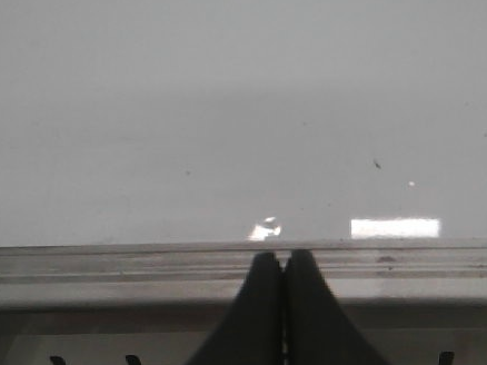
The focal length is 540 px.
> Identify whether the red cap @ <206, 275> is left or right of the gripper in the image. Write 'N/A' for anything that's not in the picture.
N/A
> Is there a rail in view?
Yes.
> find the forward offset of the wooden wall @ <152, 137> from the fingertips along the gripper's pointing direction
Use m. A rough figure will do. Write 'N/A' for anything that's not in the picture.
N/A
